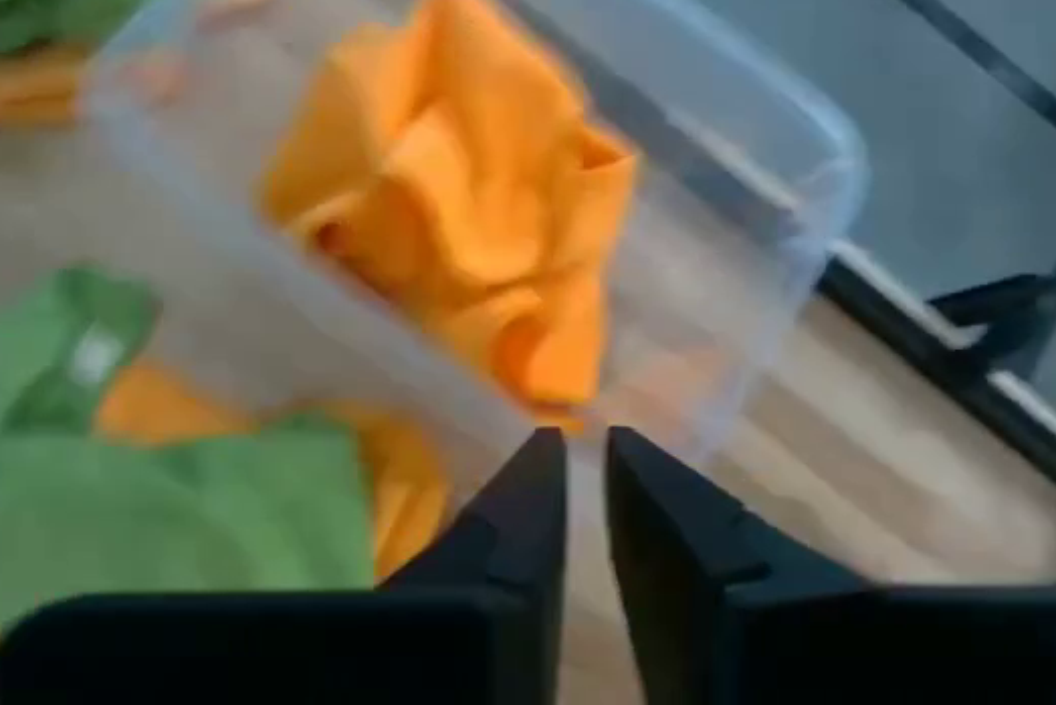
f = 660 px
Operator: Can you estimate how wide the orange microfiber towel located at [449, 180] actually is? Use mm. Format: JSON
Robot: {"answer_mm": 162}
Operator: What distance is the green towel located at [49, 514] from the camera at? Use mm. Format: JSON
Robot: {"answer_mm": 293}
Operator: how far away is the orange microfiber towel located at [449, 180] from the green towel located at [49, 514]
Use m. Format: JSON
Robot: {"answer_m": 0.235}
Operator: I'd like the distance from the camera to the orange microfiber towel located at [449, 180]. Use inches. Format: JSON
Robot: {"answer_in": 11.2}
